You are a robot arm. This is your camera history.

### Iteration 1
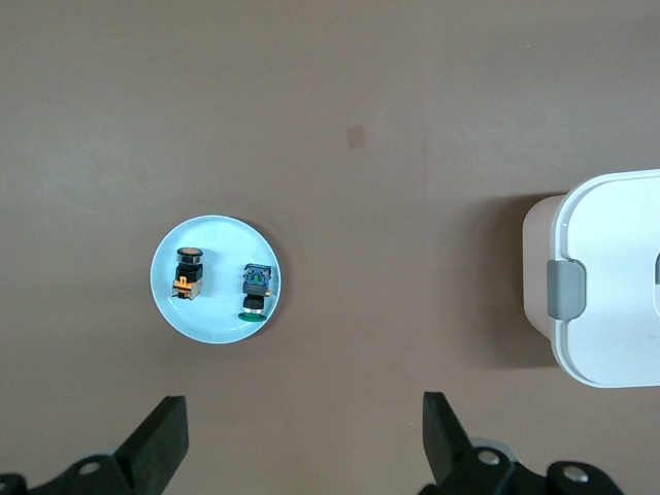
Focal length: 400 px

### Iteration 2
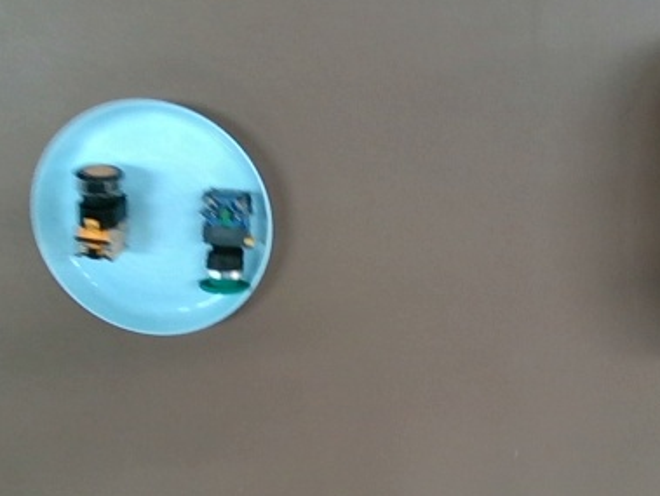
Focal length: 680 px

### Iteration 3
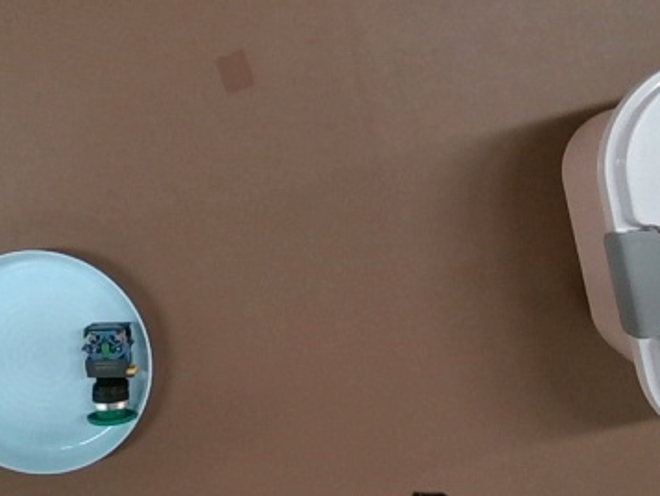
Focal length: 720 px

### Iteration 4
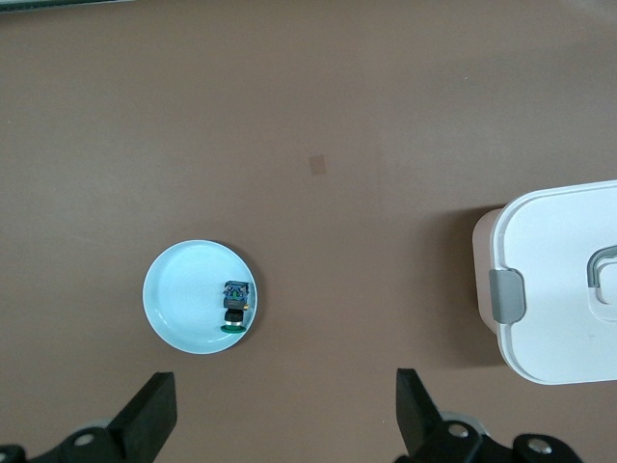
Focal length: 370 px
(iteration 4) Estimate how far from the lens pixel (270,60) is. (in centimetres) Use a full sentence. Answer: Looking through the camera, pixel (270,60) is about 58.1 centimetres away.
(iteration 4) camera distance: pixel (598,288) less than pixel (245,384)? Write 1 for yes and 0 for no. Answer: 1
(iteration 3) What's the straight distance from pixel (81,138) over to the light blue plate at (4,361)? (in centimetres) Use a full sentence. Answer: The 3D distance between pixel (81,138) and the light blue plate at (4,361) comes to 19.7 centimetres.
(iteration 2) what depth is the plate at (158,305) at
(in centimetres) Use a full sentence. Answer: The depth of the plate at (158,305) is 56.1 centimetres.
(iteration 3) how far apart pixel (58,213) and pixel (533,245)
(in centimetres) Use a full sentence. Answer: The 3D distance between pixel (58,213) and pixel (533,245) comes to 38.2 centimetres.
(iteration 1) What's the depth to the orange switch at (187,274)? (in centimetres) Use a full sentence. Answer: The distance between the lens and the orange switch at (187,274) is 54.6 centimetres.
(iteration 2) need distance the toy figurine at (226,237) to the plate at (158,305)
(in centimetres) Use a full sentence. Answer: The actual distance between the toy figurine at (226,237) and the plate at (158,305) is close to 9.8 centimetres.
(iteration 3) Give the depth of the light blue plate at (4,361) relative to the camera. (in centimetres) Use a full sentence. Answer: Measured from the camera, the light blue plate at (4,361) is 56.9 centimetres away.
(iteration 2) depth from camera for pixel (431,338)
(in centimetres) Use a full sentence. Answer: The camera depth at pixel (431,338) is 55.7 centimetres.
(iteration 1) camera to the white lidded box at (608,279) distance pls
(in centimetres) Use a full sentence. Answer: The camera sees the white lidded box at (608,279) at a depth of 42.2 centimetres.
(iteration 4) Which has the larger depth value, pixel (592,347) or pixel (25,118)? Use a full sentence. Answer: Of pixel (592,347) and pixel (25,118), the camera is farther from pixel (25,118).
